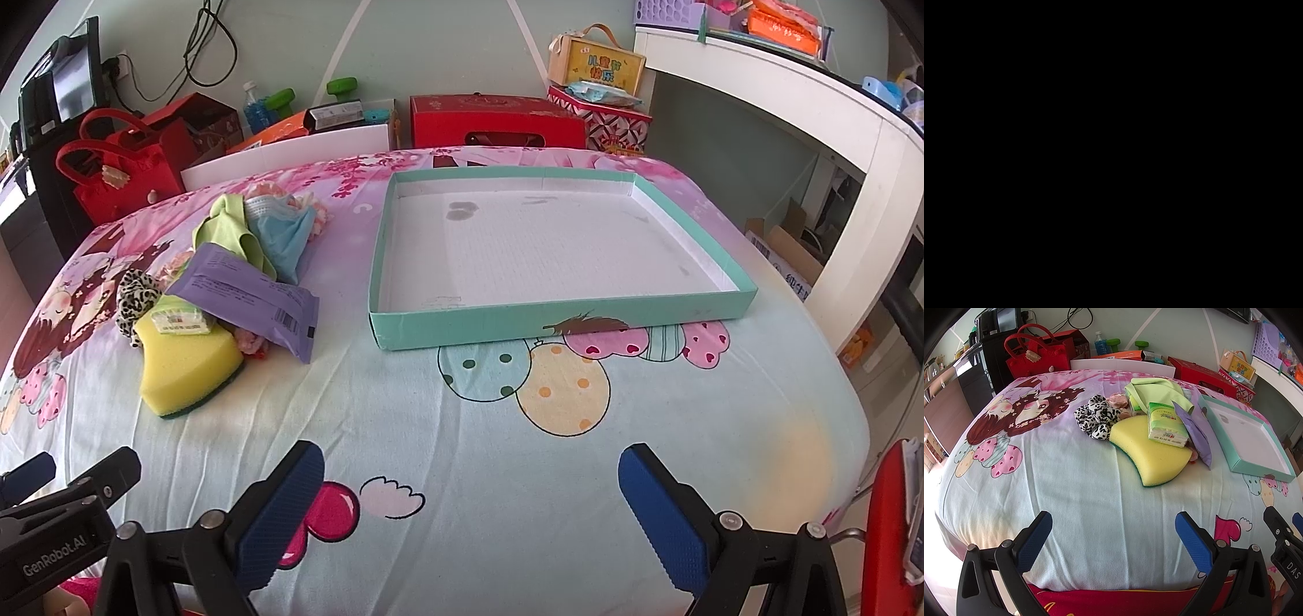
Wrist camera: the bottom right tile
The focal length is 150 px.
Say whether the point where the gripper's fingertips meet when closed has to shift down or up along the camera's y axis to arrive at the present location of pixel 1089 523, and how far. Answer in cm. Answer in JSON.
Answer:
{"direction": "down", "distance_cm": 1.9}

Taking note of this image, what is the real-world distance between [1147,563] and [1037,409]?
0.331 m

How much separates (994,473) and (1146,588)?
0.829 ft

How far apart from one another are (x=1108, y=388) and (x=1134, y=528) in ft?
1.054

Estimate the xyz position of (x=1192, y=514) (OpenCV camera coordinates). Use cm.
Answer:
(9.2, 5.1, 14.5)

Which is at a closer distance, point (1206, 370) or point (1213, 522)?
point (1213, 522)

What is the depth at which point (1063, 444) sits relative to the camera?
0.200 m

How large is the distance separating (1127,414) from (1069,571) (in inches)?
9.06

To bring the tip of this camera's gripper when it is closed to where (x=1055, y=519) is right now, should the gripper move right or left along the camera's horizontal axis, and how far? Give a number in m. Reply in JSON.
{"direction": "left", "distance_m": 0.061}

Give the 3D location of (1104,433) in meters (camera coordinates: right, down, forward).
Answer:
(-0.011, -0.050, 0.190)

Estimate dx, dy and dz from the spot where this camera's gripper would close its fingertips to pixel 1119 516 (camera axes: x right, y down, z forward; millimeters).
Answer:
(7, 12, 14)

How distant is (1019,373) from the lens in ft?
1.435

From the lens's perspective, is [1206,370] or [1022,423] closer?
[1022,423]

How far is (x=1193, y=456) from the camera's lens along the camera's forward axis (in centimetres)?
17.4

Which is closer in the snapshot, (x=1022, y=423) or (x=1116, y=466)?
(x=1116, y=466)

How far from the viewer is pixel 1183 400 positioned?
17.3cm

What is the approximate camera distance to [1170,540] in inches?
5.12

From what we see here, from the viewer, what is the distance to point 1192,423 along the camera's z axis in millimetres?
144

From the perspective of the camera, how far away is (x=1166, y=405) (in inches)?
7.12

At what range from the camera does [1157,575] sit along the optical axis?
0.110m

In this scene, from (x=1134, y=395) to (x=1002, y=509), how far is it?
26.0cm

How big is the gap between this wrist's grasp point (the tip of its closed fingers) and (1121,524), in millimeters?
23

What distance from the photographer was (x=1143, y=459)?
15.5 cm

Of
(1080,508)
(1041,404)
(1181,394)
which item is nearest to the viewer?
(1080,508)

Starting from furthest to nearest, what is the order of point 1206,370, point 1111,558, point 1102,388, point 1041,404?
point 1206,370, point 1102,388, point 1041,404, point 1111,558

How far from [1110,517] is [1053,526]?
0.200 ft

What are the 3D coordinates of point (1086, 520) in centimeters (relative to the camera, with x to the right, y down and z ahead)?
(-2.7, 5.1, 14.1)
